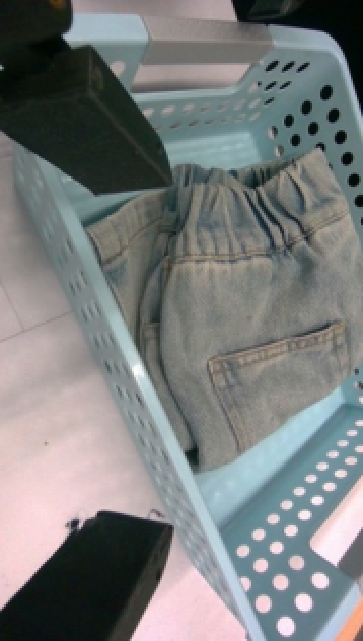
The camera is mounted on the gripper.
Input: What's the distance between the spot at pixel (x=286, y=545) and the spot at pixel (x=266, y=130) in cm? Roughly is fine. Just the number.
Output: 30
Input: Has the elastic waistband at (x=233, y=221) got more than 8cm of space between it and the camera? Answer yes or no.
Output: yes
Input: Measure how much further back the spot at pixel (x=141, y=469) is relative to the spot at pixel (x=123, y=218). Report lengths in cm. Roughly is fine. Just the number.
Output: 4
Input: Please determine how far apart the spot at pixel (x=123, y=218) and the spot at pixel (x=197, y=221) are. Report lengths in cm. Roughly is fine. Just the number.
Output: 4
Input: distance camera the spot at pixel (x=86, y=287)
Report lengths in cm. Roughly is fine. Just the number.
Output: 14
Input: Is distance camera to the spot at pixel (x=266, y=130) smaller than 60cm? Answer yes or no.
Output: yes
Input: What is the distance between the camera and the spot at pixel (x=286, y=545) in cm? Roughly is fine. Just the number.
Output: 21
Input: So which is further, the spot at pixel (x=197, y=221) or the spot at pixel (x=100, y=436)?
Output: spot at pixel (x=100, y=436)
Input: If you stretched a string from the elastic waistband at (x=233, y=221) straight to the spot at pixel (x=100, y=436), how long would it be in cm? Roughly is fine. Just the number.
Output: 15
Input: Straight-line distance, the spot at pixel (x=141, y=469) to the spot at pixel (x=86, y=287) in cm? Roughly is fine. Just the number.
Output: 12
